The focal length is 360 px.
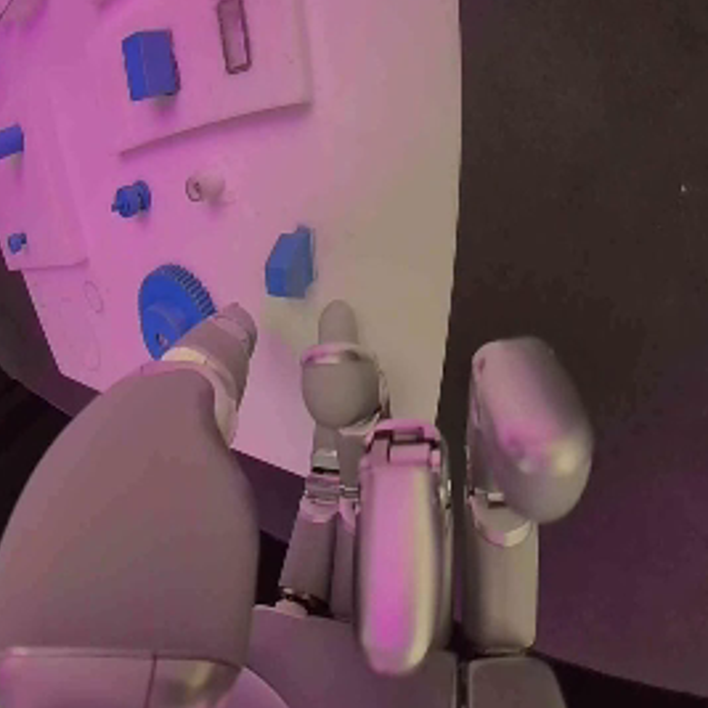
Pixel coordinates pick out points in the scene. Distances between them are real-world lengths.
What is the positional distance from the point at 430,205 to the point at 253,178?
74 mm

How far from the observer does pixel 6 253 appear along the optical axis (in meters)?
0.243

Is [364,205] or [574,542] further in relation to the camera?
[574,542]

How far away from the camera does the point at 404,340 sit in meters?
0.155

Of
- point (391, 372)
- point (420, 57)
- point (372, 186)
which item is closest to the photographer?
point (420, 57)

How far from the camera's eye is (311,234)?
149mm

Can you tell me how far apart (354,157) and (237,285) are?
8.2 centimetres

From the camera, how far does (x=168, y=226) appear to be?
0.176m

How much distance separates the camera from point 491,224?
12.4 centimetres

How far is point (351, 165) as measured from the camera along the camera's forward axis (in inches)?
5.16

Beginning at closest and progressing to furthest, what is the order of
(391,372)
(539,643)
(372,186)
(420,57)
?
(420,57) → (372,186) → (391,372) → (539,643)

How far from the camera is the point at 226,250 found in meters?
0.170

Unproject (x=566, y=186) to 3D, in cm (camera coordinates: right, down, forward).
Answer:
(7.2, -4.4, 10.9)

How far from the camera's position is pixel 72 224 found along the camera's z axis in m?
0.196

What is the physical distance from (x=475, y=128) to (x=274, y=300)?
4.22 inches

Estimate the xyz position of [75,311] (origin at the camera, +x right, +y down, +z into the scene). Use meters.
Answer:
(-0.242, -0.037, 0.258)

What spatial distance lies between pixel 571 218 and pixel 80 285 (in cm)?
31.5

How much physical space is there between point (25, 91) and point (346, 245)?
22.5 cm

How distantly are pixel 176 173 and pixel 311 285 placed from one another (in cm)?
8.2

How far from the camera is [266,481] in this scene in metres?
0.257

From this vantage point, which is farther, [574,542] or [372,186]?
[574,542]

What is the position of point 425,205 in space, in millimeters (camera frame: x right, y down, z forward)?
(27, -42, 128)

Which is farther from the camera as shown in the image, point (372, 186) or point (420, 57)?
point (372, 186)
